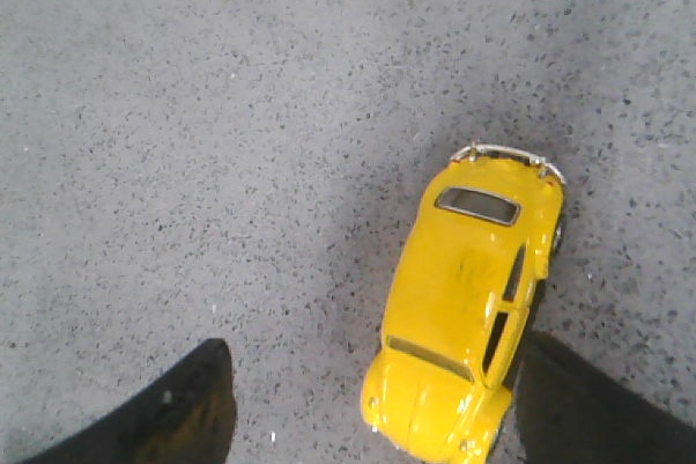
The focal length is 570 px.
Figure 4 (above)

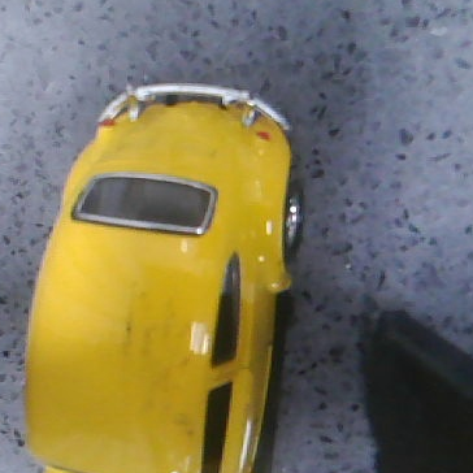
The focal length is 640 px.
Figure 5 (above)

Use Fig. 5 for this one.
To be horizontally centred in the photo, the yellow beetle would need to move right.
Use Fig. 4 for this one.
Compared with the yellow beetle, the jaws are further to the left in the image.
